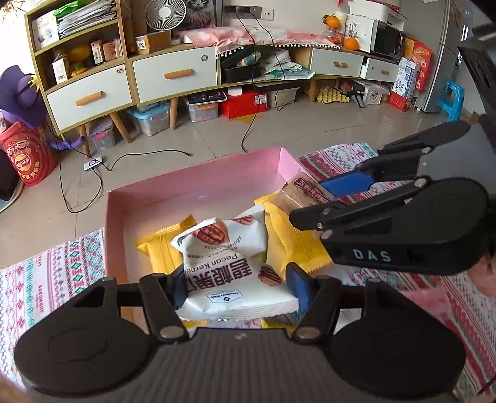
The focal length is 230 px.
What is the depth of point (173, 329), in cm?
6.0
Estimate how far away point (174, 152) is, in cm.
93.0
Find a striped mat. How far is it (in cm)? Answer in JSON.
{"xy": [46, 273], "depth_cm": 22.0}
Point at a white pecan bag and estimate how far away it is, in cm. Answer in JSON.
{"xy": [229, 263], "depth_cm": 12.2}
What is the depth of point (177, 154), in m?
0.923
